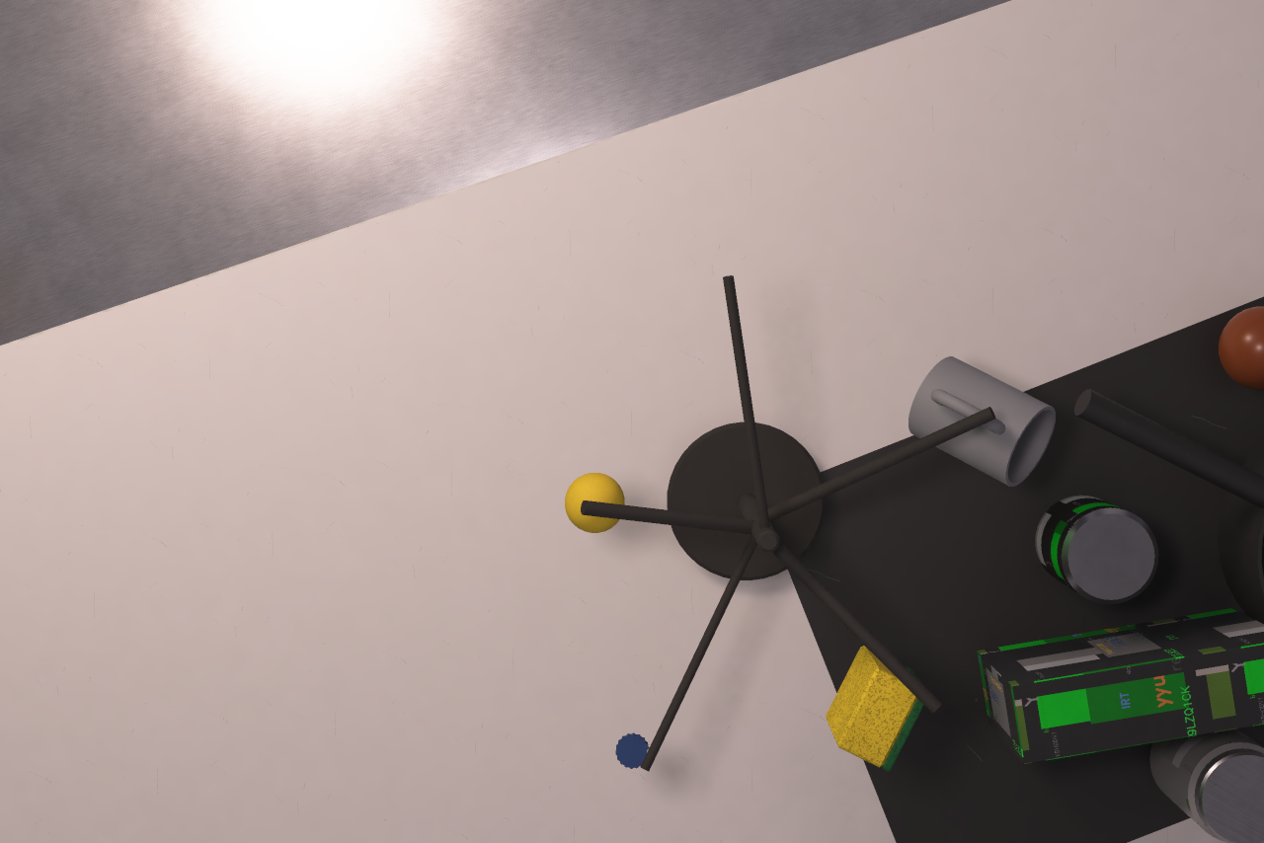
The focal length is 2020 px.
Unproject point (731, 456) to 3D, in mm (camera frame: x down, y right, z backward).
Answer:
(28, 80, -1628)

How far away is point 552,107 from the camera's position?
99.67 inches

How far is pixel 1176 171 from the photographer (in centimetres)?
162.8

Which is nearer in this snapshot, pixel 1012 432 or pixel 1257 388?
pixel 1012 432

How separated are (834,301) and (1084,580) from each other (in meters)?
0.299

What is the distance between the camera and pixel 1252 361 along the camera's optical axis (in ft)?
5.169

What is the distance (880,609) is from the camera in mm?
1649

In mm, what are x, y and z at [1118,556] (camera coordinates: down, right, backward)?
(102, 370, -1536)

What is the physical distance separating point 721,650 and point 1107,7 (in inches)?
23.79

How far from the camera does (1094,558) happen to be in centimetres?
153.6

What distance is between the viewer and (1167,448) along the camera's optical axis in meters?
1.509

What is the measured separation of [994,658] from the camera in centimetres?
160.6

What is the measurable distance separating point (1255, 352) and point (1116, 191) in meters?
0.172

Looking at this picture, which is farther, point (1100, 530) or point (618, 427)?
point (618, 427)

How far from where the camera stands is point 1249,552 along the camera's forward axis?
61.14 inches

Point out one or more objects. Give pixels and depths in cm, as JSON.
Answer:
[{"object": "bolt", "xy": [631, 750], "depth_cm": 143.7}, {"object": "sponge", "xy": [873, 712], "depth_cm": 138.5}]

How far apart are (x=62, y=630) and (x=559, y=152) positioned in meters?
1.086
